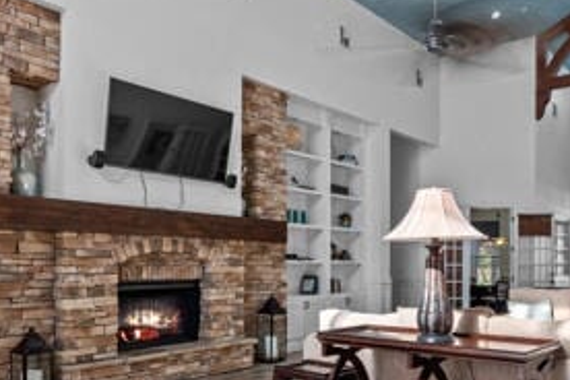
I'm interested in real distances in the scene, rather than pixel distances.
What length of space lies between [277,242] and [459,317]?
395 cm

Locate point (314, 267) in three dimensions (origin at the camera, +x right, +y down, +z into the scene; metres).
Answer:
(0.43, 1.06, 7.69)

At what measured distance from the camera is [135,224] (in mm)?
5281

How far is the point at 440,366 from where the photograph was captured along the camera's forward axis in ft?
8.49

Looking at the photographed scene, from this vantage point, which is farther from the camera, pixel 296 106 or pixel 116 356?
pixel 296 106

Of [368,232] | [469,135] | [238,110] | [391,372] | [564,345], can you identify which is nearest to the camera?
[564,345]

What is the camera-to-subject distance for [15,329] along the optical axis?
477 cm

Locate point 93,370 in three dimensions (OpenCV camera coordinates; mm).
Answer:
(-1495, 1480, 4818)

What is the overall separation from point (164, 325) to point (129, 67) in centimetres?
240

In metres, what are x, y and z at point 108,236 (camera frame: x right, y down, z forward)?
(-1.45, 0.43, 5.23)

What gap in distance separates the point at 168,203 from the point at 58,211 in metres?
1.10

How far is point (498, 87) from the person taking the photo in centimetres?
957

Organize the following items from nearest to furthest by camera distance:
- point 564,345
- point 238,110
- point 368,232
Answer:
point 564,345, point 238,110, point 368,232

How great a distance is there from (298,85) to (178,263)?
2.72 metres

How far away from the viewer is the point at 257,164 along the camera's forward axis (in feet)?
22.2

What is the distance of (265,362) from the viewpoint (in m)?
6.12

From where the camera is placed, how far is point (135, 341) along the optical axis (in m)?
5.48

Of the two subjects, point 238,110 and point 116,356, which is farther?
point 238,110

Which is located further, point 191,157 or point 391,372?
point 191,157

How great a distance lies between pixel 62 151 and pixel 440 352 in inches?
153

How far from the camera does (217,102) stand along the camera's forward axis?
20.6 ft

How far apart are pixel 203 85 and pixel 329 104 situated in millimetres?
2011

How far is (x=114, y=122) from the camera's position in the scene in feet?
17.7
